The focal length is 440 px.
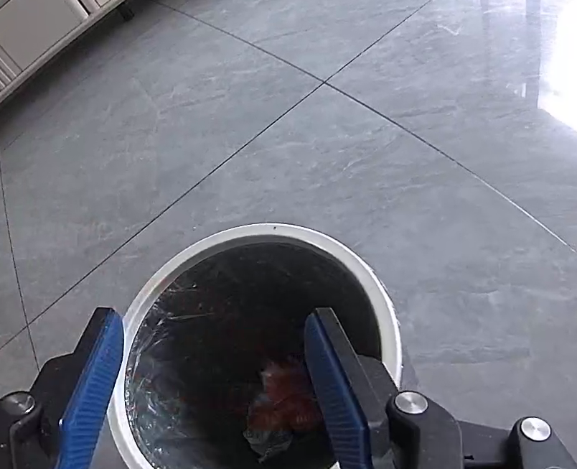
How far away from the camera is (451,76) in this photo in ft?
2.551

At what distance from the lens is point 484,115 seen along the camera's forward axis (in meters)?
0.708

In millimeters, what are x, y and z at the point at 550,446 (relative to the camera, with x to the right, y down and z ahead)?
(54, 42, 70)

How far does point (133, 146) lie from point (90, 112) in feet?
0.980

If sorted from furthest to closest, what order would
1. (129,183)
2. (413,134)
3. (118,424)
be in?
(129,183), (413,134), (118,424)

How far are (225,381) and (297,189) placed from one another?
14.81 inches

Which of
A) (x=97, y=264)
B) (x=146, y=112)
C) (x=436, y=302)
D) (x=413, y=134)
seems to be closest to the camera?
(x=436, y=302)

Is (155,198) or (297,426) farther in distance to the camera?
(155,198)

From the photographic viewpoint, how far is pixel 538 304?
523 mm

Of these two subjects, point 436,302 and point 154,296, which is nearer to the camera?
point 154,296

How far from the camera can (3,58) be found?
1.139m

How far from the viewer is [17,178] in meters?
1.105

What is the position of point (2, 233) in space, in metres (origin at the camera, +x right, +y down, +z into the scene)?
(-0.745, 0.006, 0.988)

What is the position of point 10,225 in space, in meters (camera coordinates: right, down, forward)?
(-0.724, -0.014, 0.996)

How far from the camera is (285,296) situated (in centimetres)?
44.7

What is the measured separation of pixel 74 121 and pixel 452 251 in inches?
42.13

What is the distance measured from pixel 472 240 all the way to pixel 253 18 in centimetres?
86.6

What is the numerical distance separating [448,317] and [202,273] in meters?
0.341

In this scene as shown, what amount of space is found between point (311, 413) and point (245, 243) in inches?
8.20

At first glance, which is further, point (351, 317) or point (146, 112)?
point (146, 112)

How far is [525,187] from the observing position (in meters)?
0.614

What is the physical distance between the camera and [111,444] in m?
0.596

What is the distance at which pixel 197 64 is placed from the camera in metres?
1.075
